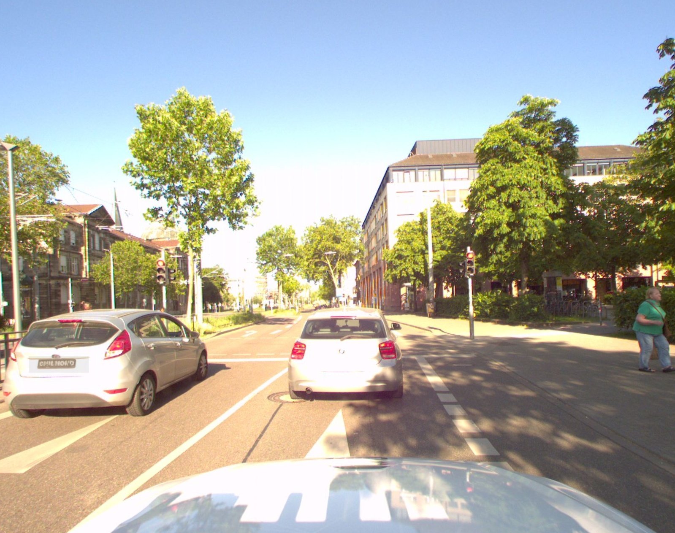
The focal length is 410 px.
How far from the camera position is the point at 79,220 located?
6770 cm

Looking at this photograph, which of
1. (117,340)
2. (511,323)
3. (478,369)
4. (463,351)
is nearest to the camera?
(117,340)

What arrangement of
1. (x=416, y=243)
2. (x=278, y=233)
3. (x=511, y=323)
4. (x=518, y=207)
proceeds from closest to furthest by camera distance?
1. (x=511, y=323)
2. (x=518, y=207)
3. (x=416, y=243)
4. (x=278, y=233)

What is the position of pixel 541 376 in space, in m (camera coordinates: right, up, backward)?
(3.83, -2.05, -7.42)

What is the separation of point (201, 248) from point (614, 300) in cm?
1823

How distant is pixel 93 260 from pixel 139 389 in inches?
2950

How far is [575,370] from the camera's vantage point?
7858mm

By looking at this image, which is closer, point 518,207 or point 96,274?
point 518,207

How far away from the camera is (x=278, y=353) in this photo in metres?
12.2

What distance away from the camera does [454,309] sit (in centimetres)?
2988

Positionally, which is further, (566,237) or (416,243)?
(416,243)

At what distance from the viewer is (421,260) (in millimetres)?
36202

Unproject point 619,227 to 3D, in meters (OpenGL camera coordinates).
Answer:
(20.71, 2.74, -29.84)

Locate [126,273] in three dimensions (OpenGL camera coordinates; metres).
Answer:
(-32.84, -1.28, -64.98)

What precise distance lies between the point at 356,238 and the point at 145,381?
71.2m

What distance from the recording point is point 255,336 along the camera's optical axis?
18.4 meters

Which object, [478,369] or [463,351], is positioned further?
[463,351]

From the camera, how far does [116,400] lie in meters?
5.11

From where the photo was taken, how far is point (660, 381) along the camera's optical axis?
257 inches

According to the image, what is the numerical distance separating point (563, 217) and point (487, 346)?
1147cm

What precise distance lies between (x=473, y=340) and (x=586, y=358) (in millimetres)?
5530

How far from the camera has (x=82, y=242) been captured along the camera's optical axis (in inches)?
2664

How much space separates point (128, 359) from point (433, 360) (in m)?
7.13
